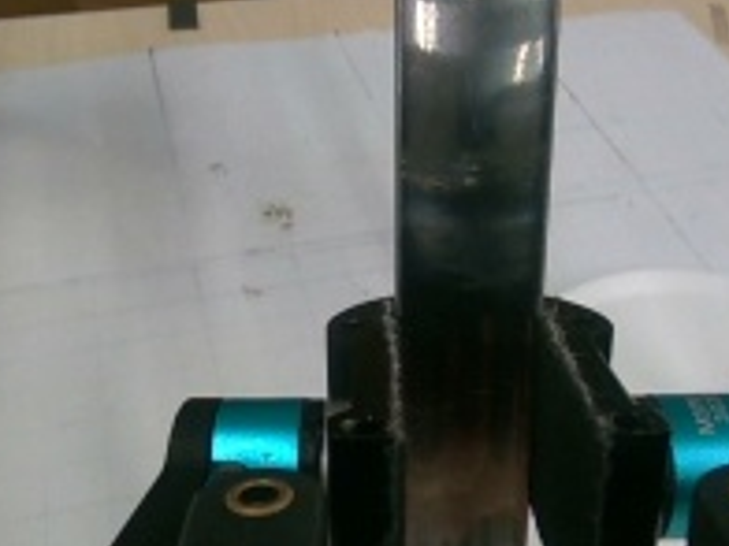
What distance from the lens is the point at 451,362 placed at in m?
0.09

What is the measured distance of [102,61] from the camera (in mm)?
527

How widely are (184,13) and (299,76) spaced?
0.14 m

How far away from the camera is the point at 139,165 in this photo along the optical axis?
0.45 m

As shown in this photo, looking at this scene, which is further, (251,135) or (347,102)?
(347,102)

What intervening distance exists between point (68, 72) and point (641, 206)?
354 millimetres

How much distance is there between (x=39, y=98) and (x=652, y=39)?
0.42m

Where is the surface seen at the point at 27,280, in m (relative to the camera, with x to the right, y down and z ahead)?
(-0.158, 0.004, 0.383)

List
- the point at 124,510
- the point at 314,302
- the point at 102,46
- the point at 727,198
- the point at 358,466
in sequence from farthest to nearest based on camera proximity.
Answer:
the point at 102,46 > the point at 727,198 > the point at 314,302 > the point at 124,510 > the point at 358,466

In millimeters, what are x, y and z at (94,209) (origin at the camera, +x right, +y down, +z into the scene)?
(-138, -32, 422)

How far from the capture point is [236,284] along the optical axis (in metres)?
0.39

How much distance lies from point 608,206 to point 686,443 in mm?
390

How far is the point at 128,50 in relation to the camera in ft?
1.84

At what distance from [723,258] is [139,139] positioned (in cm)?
32.5

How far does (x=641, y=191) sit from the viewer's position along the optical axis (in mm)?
457

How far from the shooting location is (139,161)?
0.45 m

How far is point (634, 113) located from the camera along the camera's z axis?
0.52 meters

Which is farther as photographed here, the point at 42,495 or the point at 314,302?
the point at 314,302

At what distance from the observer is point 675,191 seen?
45.8cm

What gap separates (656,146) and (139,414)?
340 mm

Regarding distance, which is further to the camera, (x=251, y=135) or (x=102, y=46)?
(x=102, y=46)

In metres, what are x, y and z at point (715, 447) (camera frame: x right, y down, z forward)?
(0.033, 0.016, 0.073)

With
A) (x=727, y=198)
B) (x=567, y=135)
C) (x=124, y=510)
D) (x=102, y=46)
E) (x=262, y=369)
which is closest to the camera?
(x=124, y=510)
